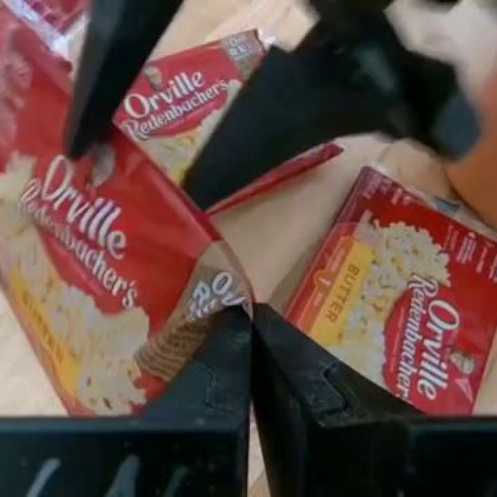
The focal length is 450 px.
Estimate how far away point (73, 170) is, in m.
0.14
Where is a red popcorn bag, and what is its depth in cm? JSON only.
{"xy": [188, 83], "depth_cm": 26.7}
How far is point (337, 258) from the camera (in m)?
0.24
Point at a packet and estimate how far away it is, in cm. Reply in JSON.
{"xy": [401, 296], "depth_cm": 23.9}
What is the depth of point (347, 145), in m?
0.29
